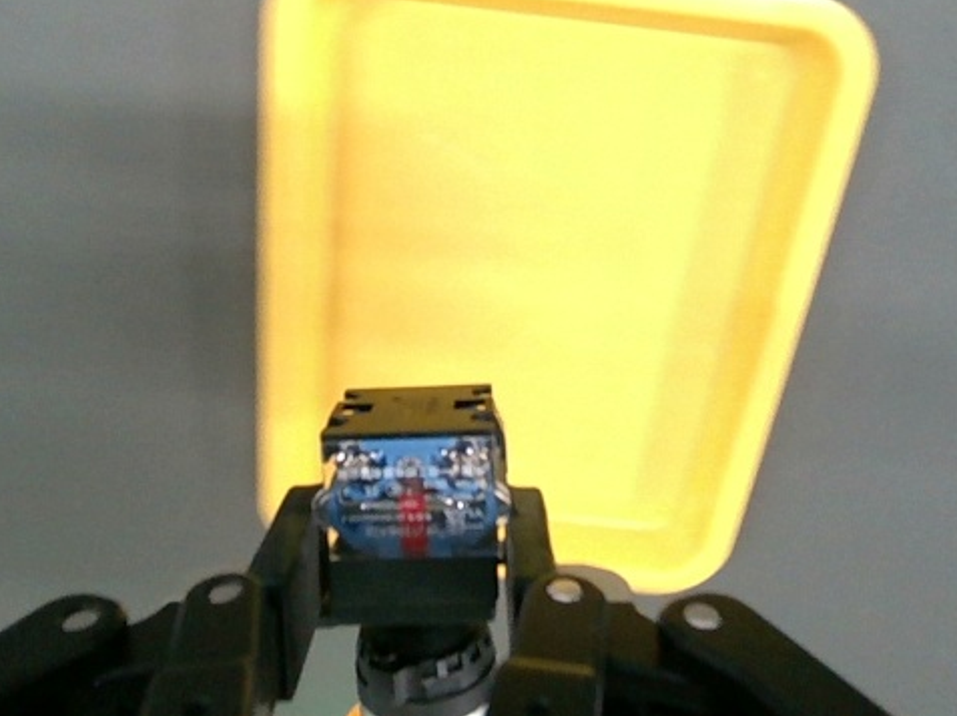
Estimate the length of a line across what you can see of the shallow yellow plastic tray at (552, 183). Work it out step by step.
Physical size ≈ 26.7 cm
Edges: (260, 234), (807, 303)
Size in the image = √((807 − 260)² + (303 − 234)²) = 551 px
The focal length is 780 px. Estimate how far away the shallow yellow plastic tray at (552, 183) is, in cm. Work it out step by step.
Distance = focal length × physical size ÷ size in the image = 780 × 26.7 ÷ 551 = 37.8 cm
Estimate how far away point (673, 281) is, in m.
0.40
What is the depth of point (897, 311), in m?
0.41
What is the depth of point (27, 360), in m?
0.44
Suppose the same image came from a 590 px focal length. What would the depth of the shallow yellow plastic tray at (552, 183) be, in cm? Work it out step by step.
Distance = focal length × physical size ÷ size in the image = 590 × 26.7 ÷ 551 = 28.6 cm
